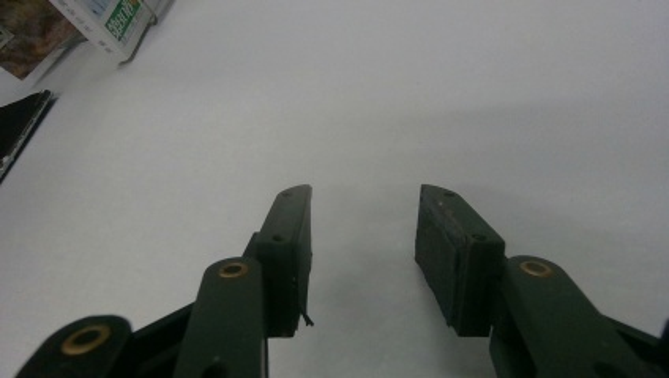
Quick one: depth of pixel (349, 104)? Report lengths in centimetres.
16

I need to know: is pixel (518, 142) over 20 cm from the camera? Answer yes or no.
no

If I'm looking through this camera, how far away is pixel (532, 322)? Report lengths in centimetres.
5

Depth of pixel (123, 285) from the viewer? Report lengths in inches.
6

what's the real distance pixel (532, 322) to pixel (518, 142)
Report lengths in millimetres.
87

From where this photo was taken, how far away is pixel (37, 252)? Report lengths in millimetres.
188

